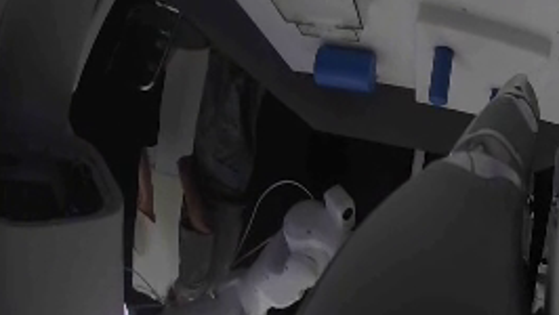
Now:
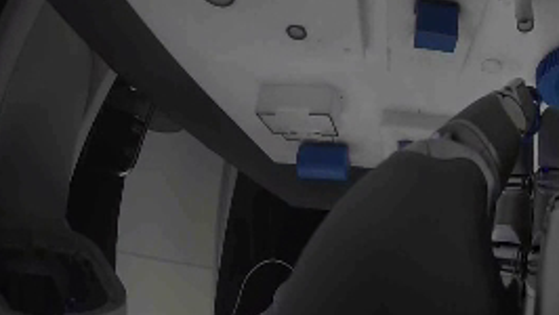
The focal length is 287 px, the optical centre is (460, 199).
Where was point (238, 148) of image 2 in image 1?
[253, 50]
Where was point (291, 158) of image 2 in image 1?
[308, 64]
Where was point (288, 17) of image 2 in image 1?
out of view
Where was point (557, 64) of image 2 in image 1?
out of view
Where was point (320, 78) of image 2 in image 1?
out of view
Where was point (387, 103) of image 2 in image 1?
out of view
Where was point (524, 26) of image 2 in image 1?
out of view
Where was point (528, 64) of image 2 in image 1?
out of view
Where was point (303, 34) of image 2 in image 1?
out of view
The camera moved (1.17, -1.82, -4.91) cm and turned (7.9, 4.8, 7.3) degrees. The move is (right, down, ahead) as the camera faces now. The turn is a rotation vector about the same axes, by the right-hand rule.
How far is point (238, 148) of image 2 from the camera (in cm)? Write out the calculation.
Same point in image 1: (253, 50)
Lens distortion: too large to triangulate
Depth by eye: about 33.6 cm
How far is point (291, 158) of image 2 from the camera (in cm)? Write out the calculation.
Same point in image 1: (308, 64)
Lens distortion: too large to triangulate
Depth by eye: about 35.8 cm
